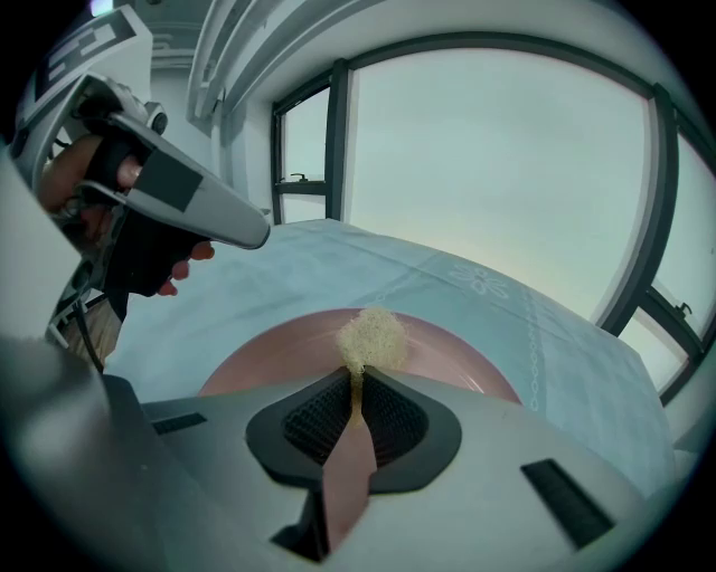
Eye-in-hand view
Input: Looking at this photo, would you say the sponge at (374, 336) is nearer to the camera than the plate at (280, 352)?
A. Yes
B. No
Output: A.
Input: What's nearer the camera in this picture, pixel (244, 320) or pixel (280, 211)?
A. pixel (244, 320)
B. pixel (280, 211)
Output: A.
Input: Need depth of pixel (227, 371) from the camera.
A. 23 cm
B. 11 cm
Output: B.
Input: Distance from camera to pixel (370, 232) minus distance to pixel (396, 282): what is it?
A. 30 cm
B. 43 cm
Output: A.
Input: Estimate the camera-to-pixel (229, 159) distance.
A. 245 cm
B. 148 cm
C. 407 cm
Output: B.
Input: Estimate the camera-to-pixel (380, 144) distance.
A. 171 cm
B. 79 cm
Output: B.
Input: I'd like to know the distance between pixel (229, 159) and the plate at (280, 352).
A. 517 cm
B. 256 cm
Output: B.
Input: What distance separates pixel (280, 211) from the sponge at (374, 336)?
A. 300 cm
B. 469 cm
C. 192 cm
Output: C.
